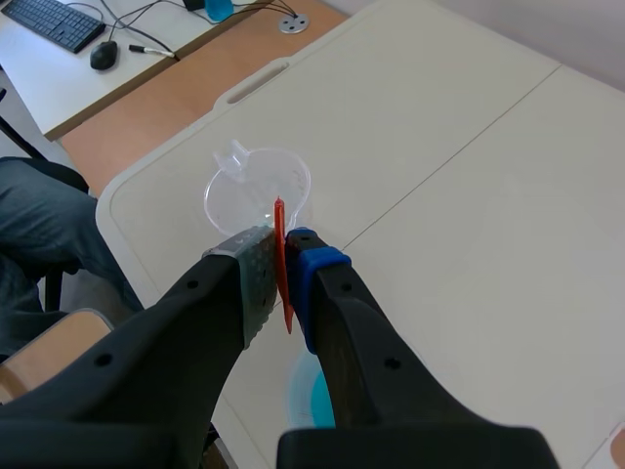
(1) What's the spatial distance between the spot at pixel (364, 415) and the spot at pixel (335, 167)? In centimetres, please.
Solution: 38.8 centimetres
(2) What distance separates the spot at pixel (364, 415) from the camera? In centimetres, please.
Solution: 6.2 centimetres
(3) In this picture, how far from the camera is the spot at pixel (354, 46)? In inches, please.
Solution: 20.7 inches
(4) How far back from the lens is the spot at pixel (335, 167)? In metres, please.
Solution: 0.436 metres
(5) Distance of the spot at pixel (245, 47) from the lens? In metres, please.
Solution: 0.918 metres
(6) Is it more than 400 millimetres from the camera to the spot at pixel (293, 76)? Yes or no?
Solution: yes
